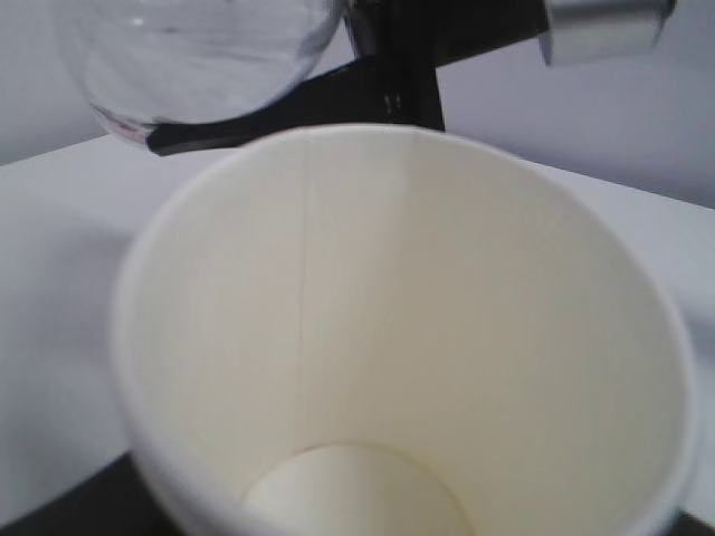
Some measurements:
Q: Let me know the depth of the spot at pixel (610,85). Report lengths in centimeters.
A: roughly 53.9 cm
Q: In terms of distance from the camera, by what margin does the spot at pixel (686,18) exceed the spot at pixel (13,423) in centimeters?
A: roughly 28.0 cm
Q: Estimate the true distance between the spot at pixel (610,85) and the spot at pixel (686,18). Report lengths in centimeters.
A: roughly 8.0 cm
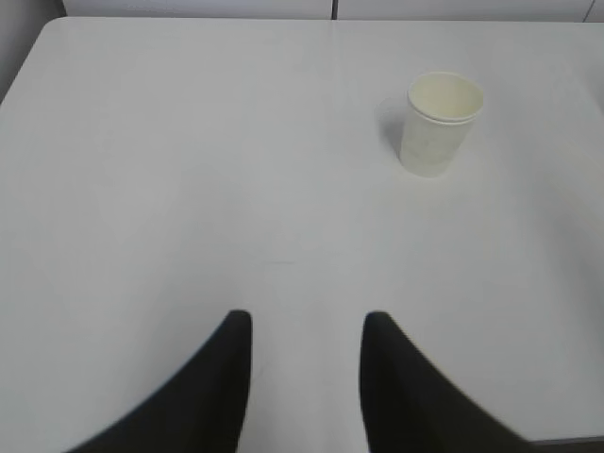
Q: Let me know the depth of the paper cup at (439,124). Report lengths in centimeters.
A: roughly 42.0 cm
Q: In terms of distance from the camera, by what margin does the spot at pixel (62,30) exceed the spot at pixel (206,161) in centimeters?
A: roughly 15.4 cm
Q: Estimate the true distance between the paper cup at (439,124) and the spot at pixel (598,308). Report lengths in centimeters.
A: roughly 20.3 cm
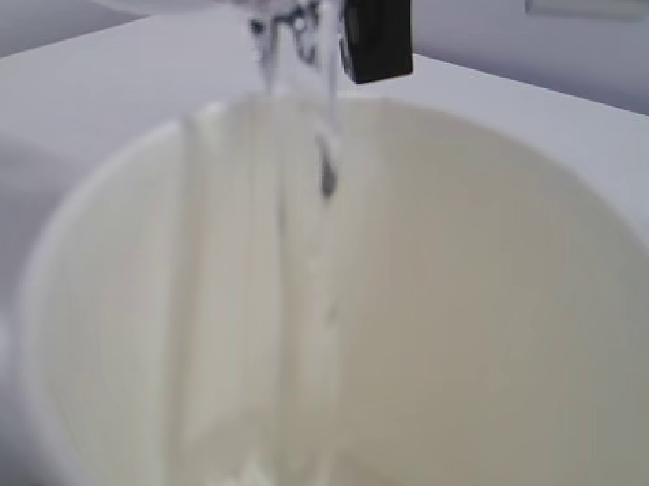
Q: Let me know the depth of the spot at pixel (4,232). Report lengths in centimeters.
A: roughly 29.0 cm
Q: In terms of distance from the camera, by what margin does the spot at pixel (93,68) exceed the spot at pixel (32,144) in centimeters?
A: roughly 10.4 cm
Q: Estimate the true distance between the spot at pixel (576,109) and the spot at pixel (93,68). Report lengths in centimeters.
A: roughly 37.6 cm
